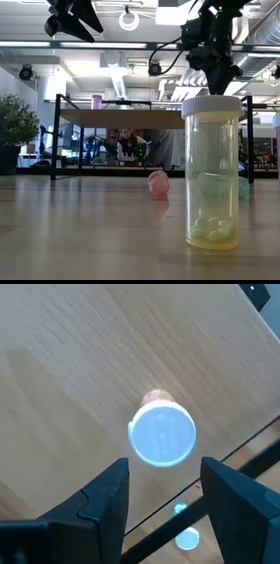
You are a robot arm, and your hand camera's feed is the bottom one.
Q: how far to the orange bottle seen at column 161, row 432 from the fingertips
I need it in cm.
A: 2.0
